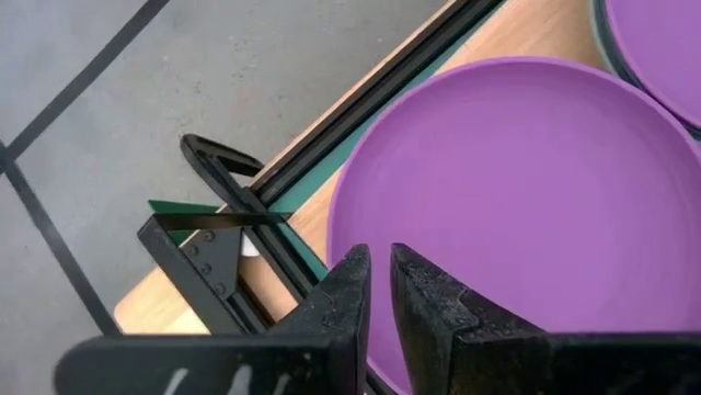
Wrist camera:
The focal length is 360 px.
the spot at pixel (482, 54) camera depth: 24.7 cm
the spot at pixel (159, 126) camera depth: 132.1 cm
the spot at pixel (263, 302) camera depth: 31.3 cm
the spot at pixel (633, 246) camera depth: 20.9 cm
the spot at pixel (39, 54) camera depth: 146.2 cm
the spot at pixel (58, 20) camera depth: 145.0 cm
depth of the spot at pixel (414, 331): 8.3 cm
distance between the spot at pixel (633, 246) and the spot at pixel (263, 302): 27.4 cm
